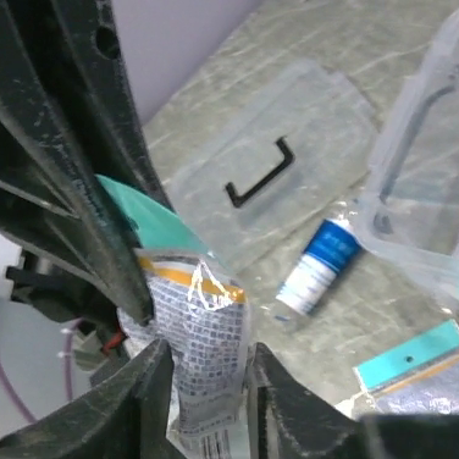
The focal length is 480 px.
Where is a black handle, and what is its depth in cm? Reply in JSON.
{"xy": [238, 200], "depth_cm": 48.4}
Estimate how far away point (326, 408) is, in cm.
8.9
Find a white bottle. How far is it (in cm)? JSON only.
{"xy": [331, 250], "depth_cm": 39.1}
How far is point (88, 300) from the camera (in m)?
0.500
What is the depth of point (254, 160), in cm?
52.5
